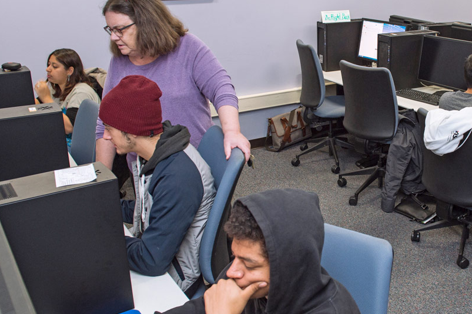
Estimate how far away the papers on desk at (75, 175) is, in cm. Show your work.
Opposite edges: (55, 179), (95, 172)
Actual size ≈ 8.7 cm
Apparent size = √((95 − 55)² + (179 − 172)²) = 41 px
Focal length ≈ 500 px
Distance from the camera = focal length × actual size / apparent size = 500 × 8.7 / 41 = 106.1 cm
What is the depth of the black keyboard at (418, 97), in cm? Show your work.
Opposite edges: (396, 92), (439, 99)
Actual size ≈ 29.6 cm
Apparent size = √((439 − 396)² + (99 − 92)²) = 44 px
Distance from the camera = focal length × actual size / apparent size = 500 × 29.6 / 44 = 336.4 cm
